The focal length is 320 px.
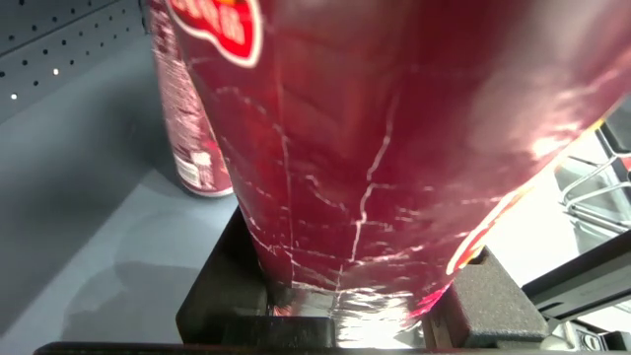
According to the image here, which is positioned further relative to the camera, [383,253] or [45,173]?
[45,173]

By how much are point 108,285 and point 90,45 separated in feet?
1.073

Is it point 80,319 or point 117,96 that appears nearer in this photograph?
point 80,319

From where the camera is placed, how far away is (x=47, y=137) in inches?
12.97

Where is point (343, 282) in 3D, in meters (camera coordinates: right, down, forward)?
(0.006, 0.022, 0.071)

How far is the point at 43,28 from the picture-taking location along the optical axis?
0.348 meters

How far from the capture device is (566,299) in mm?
358

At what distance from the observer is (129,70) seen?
43.3cm

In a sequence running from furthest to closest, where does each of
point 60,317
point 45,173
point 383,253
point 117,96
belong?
1. point 117,96
2. point 45,173
3. point 60,317
4. point 383,253

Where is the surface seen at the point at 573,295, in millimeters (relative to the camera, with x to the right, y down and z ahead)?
(277, 122, 353)

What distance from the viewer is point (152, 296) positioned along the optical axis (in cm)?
24.9

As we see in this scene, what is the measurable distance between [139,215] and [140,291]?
7.3cm

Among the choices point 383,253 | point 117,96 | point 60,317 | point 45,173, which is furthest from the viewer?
point 117,96

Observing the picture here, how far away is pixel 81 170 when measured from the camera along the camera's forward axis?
0.311m

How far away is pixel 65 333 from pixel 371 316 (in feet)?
0.791

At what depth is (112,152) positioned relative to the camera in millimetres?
336

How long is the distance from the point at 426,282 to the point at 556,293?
1.282 ft

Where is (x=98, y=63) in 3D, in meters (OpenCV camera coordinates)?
(-0.291, -0.158, 0.426)

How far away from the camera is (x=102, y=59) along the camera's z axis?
0.433m

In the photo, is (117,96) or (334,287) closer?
(334,287)

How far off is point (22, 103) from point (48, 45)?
0.070 metres

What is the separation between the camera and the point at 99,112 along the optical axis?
371 millimetres

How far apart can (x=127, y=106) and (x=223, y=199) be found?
0.593ft
